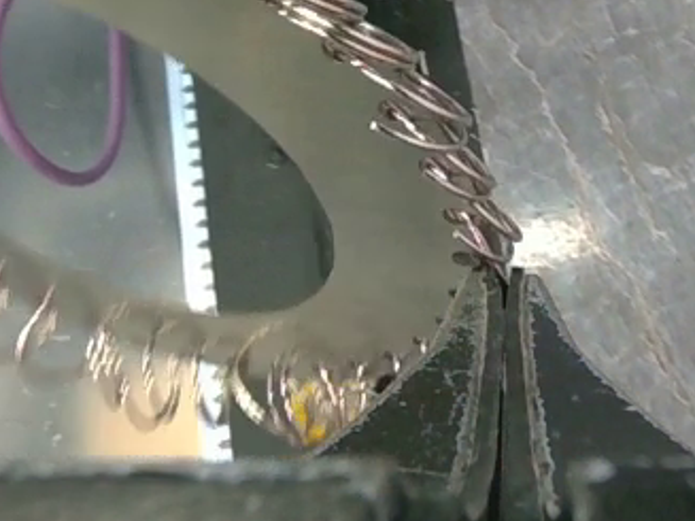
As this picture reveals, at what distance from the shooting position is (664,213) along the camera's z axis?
431 mm

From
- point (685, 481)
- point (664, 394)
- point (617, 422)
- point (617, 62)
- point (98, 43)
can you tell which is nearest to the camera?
point (685, 481)

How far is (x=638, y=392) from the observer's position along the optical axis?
0.417 m

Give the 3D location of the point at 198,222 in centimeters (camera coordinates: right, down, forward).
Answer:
(-7.2, -2.0, 48.2)

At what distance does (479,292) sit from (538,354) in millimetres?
29

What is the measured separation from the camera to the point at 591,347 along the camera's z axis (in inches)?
16.80

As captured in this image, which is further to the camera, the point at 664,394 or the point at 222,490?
the point at 664,394

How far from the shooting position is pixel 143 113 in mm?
503

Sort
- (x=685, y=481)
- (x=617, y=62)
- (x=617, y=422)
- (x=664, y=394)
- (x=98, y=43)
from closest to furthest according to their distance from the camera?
(x=685, y=481) → (x=617, y=422) → (x=664, y=394) → (x=617, y=62) → (x=98, y=43)

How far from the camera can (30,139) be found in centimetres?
51.5

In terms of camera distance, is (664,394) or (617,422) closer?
(617,422)

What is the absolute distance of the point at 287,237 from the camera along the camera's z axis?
46.8 centimetres

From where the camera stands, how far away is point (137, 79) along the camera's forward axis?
50.9 cm

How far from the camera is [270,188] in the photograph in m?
0.475

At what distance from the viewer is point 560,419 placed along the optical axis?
86 millimetres

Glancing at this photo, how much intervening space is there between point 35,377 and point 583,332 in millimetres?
266

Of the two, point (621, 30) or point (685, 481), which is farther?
point (621, 30)

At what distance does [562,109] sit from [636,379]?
14.1cm

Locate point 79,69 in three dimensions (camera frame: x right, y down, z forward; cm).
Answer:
(-14.0, -10.4, 51.7)

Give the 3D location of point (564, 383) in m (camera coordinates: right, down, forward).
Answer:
(0.023, 0.013, 0.095)

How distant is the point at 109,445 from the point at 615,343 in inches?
9.60

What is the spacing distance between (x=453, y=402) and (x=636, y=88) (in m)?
0.394

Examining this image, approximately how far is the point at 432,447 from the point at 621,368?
0.362 m
